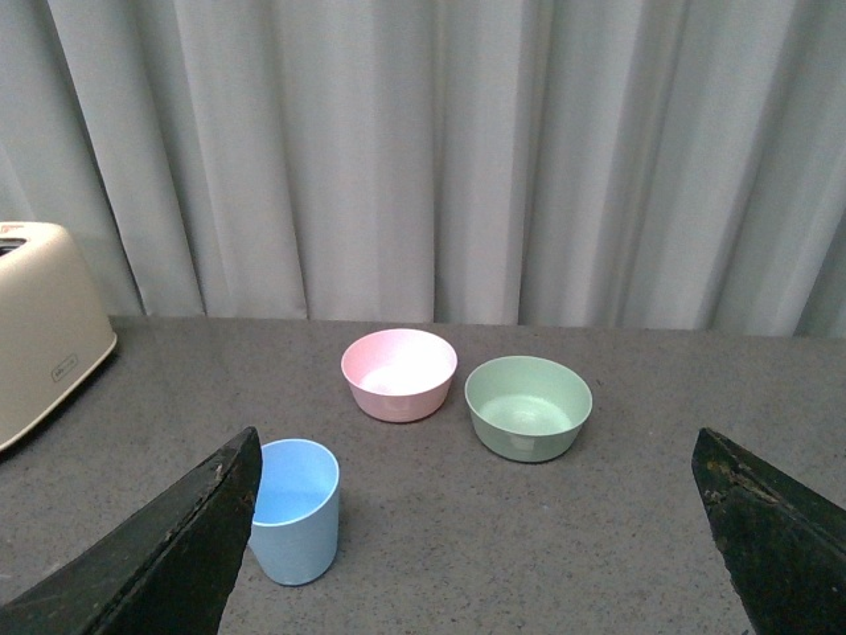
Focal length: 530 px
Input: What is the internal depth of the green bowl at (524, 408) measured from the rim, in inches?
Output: 1.7
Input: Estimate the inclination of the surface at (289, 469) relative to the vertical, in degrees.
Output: 4
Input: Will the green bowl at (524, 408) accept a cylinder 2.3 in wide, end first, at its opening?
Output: yes
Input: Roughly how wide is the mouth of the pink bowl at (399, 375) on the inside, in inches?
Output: 4.5
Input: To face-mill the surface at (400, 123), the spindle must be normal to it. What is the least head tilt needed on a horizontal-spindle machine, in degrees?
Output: 1
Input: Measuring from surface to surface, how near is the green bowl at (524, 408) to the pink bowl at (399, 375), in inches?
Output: 0.7
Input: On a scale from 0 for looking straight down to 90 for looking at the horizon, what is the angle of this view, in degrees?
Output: 61
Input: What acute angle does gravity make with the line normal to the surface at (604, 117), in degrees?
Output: 87
